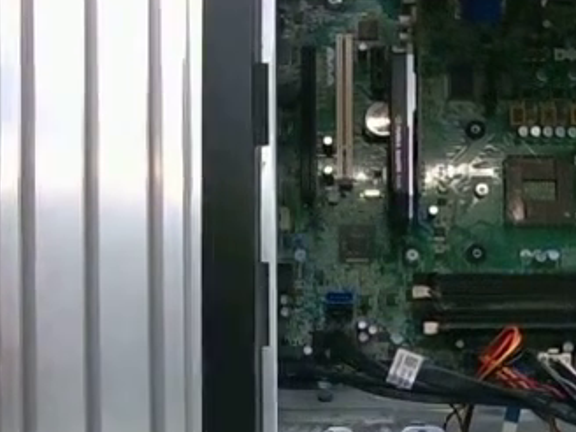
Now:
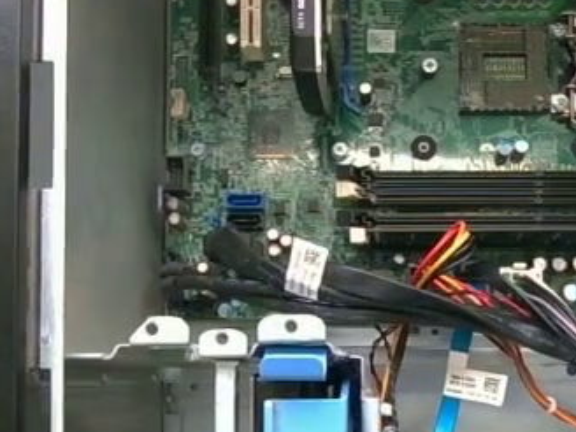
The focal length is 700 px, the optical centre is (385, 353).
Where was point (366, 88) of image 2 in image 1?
[433, 209]
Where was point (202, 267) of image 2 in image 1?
[308, 351]
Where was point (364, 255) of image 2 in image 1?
[430, 339]
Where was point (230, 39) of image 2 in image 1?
[326, 169]
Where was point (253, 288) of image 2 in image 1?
[361, 379]
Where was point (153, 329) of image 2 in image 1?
out of view
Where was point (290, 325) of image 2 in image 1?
out of view
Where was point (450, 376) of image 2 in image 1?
out of view
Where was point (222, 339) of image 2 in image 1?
out of view
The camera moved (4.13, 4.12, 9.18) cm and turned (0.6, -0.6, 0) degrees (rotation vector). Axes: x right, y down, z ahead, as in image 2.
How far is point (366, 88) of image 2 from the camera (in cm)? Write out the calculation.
Same point in image 1: (433, 209)
Lens distortion: small
Corrected for the turn = (433, 209) rotated by (-0.6, 0.6, 0) degrees = (440, 217)
Parallax in y = 217 - 88 = 129 px
Pixels from centre = 217 - 353 = -136 px
Depth = (focal length * move down - pixels from centre * move ahead) / parallax = (700 * 4.12 - (-136) * 9.18) / 129 = (2884 - (-1248.48)) / 129 = 4132.48 / 129 = 32.0 cm
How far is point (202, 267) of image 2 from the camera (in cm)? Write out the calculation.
Same point in image 1: (308, 351)
Lens distortion: small
Corrected for the turn = (308, 351) rotated by (-0.6, 0.6, 0) degrees = (315, 358)
Parallax in x = 315 - 202 = 113 px
Pixels from centre = 315 - 385 = -70 px
Depth = (focal length * move right - pixels from centre * move ahead) / parallax = (700 * 4.13 - (-70) * 9.18) / 113 = (2891 - (-642.6)) / 113 = 3533.6 / 113 = 31.3 cm
